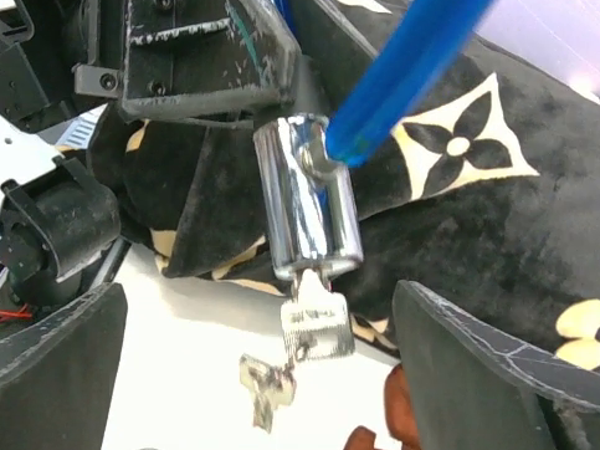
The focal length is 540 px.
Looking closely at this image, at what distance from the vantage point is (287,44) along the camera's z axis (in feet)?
0.443

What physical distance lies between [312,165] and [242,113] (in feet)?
0.119

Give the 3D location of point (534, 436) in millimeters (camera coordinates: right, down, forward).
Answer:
(32, 29, 75)

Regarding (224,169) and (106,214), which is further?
(224,169)

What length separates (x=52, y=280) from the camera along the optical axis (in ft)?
1.374

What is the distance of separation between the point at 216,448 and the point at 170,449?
4.0 cm

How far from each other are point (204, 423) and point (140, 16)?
38.4 centimetres

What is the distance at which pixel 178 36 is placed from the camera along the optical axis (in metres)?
0.177

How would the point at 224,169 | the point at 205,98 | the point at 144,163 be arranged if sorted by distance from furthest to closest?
the point at 144,163
the point at 224,169
the point at 205,98

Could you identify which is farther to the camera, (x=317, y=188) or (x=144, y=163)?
(x=144, y=163)

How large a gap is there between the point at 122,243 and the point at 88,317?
0.476m

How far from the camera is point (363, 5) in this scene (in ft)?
1.676

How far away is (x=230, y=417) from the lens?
1.590ft

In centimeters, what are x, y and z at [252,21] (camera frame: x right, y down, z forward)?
(-1.3, -5.5, 14.5)

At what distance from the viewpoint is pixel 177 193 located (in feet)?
1.654

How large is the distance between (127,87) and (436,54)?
11.9 cm

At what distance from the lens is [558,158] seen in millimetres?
494

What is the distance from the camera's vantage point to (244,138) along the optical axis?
469 mm

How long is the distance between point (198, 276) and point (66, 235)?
0.168 meters

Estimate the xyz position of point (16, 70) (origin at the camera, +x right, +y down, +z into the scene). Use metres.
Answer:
(-0.155, -0.085, 0.283)

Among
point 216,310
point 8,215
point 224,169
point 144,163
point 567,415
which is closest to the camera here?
point 567,415

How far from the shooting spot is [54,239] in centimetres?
38.0

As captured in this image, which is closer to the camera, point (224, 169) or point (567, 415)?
point (567, 415)
